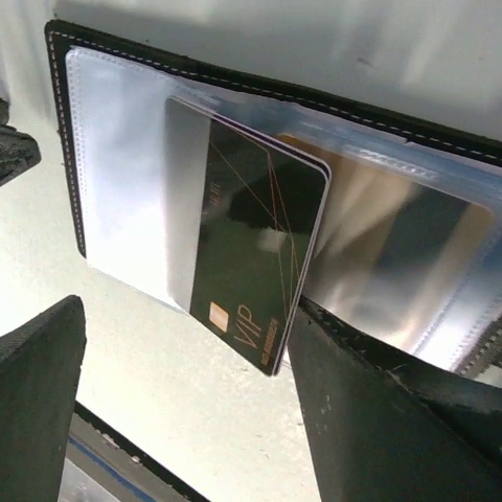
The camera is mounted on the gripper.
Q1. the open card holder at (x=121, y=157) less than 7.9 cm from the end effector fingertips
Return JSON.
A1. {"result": true}

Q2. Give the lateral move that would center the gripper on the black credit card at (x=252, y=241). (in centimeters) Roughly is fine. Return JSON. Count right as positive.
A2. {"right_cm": 2}

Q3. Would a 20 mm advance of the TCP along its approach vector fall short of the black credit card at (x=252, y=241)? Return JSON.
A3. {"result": false}

